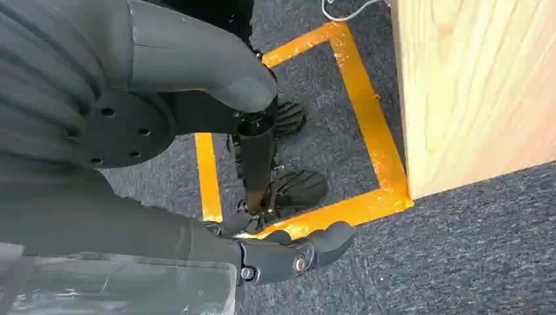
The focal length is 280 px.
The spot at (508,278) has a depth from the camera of 48.7 cm.
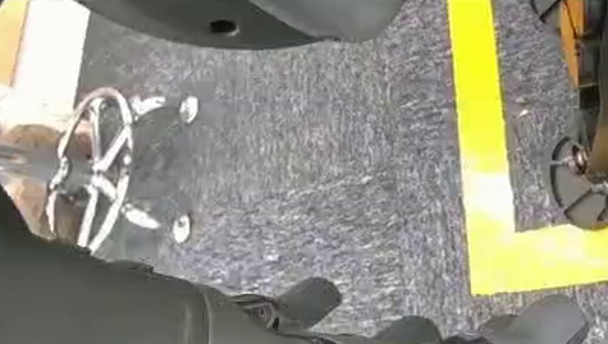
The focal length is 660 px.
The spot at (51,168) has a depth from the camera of 118.7 cm.
